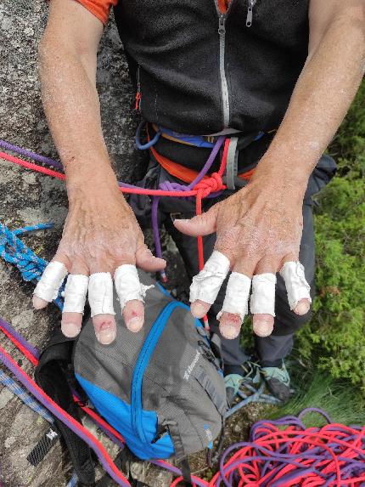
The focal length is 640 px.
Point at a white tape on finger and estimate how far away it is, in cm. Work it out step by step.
Location: (210, 279)
Endpoints: (193, 302), (223, 255)
Size in the image = √((223 − 193)² + (302 − 255)²) = 56 px
True size ≈ 8.0 cm
Depth = focal length × true size ÷ size in the image = 640 × 8.0 ÷ 56 = 91.4 cm
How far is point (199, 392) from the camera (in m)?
1.187
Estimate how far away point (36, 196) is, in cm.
116.4
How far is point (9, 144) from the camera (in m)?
1.107
